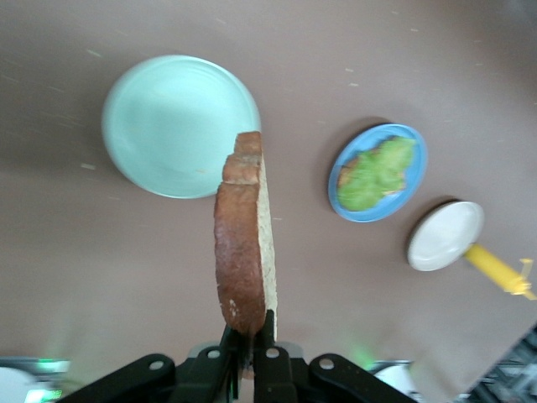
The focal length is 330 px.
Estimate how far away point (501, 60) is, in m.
0.580
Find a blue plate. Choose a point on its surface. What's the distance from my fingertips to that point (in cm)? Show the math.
Where the fingertips would meet: at (250, 328), depth ≈ 16.4 cm
Blue plate: at (372, 138), depth ≈ 56.6 cm
Forward = object depth − fingertip depth = 56.6 − 16.4 = 40.2 cm
Right of the fingertips ≈ 18.6 cm
Down from the fingertips ≈ -17.9 cm
Distance = √(forward² + right² + down²) = √(40.2² + 18.6² + (-17.9)²) = 47.8 cm
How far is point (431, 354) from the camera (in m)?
1.127
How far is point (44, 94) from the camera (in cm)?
38.9
